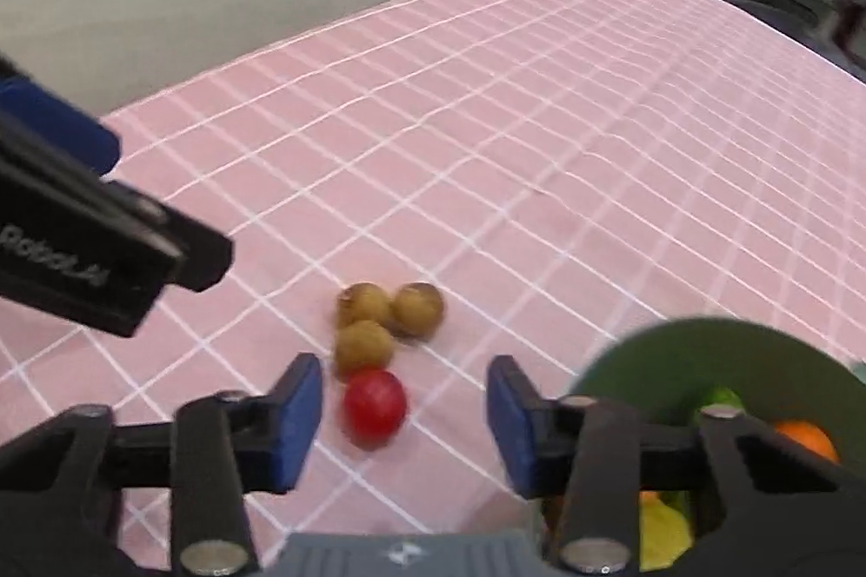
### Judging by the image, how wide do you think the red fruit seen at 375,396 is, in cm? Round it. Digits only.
3

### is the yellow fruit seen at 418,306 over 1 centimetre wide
yes

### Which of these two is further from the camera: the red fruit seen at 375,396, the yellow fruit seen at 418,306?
yellow fruit

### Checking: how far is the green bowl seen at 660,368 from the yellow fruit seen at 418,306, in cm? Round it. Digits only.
11

